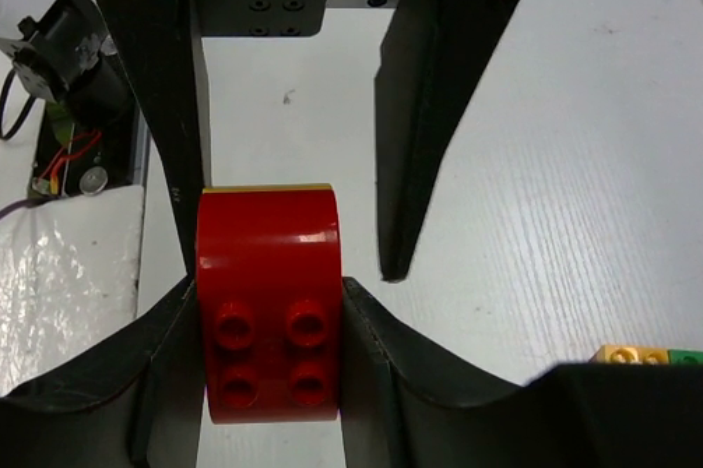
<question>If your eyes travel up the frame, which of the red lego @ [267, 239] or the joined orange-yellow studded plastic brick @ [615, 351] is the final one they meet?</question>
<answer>the red lego</answer>
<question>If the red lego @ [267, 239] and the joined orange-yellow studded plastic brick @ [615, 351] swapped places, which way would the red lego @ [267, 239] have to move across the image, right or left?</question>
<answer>right</answer>
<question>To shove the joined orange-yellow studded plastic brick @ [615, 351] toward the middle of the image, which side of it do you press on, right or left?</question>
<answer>right</answer>
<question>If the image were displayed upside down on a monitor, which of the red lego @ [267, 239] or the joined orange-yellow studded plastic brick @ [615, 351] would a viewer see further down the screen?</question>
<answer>the red lego</answer>
